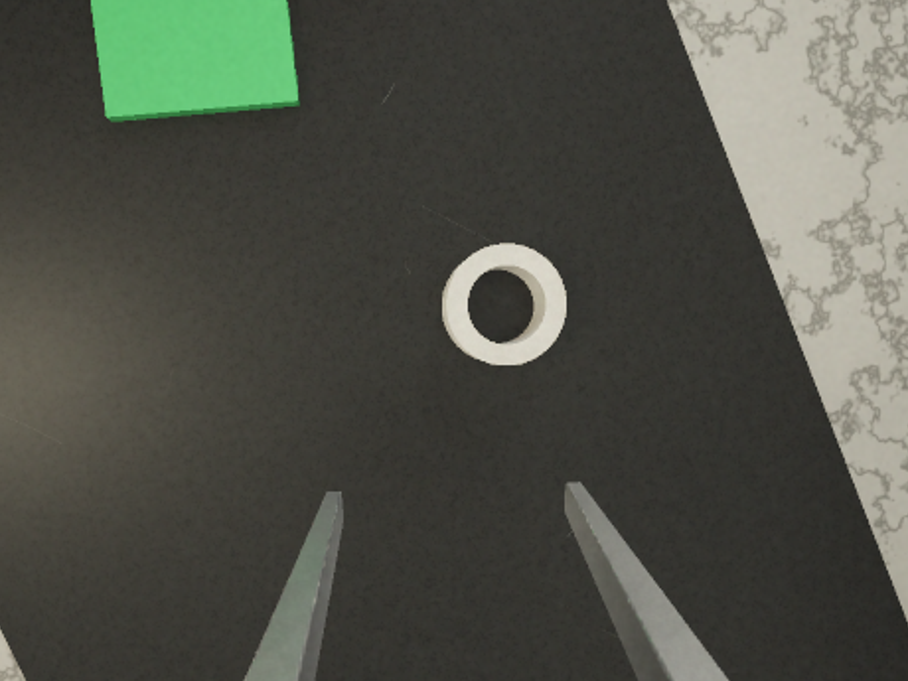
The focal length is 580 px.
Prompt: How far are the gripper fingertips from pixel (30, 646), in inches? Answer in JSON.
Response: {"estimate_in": 8.0}

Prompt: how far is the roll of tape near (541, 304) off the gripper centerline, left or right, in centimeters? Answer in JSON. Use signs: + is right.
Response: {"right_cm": 4.1}

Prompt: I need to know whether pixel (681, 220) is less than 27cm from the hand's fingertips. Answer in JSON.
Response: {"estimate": true}

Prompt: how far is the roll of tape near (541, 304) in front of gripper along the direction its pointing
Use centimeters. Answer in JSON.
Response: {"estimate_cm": 7.6}

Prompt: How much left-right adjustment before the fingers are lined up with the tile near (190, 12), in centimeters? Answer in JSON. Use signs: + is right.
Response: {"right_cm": -10.1}

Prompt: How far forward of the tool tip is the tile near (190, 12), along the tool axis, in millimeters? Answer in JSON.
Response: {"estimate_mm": 109}

